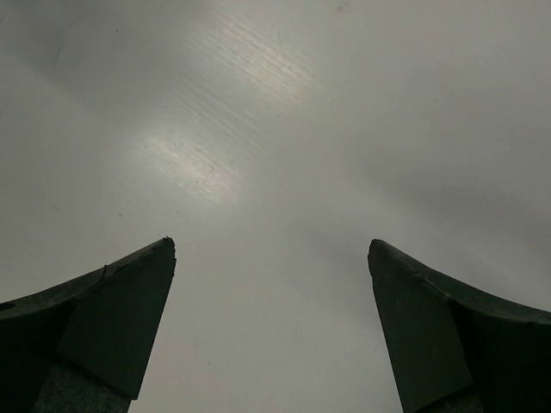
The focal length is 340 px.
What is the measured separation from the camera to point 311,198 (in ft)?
1.021

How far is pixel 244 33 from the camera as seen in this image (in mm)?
291

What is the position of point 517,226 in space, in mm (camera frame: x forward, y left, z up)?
(286, -201, -19)

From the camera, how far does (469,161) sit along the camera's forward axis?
282mm

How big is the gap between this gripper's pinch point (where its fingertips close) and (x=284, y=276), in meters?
0.191

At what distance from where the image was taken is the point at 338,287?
12.80 inches

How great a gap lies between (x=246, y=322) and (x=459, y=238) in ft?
0.723

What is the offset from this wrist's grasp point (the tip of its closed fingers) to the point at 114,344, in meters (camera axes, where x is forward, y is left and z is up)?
(-0.050, 0.044, -0.023)

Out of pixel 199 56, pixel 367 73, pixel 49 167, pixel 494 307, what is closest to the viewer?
pixel 494 307

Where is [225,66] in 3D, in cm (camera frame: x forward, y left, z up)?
(29.9, 5.0, 12.3)

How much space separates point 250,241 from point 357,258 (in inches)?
4.08

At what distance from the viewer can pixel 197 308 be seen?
357 mm

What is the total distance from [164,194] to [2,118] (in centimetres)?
19.3

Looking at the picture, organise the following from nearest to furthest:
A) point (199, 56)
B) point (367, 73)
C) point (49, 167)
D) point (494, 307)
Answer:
1. point (494, 307)
2. point (367, 73)
3. point (199, 56)
4. point (49, 167)

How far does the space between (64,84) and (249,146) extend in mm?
196

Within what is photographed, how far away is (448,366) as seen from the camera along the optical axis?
78 mm

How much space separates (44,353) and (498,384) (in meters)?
0.091

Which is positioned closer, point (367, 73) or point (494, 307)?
point (494, 307)

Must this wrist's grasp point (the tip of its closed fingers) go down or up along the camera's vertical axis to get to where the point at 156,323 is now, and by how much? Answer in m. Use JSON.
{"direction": "down", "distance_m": 0.027}

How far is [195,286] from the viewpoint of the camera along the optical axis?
1.155 feet

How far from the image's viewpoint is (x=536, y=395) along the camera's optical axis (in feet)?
0.182

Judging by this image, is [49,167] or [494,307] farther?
[49,167]

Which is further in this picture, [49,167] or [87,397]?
[49,167]

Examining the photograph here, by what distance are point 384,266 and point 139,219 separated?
0.288m

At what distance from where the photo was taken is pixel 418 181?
292 mm

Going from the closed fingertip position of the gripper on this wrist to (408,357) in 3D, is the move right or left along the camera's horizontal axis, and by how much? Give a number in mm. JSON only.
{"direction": "right", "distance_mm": 44}

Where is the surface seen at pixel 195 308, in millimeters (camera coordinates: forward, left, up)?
(358, 92, -110)
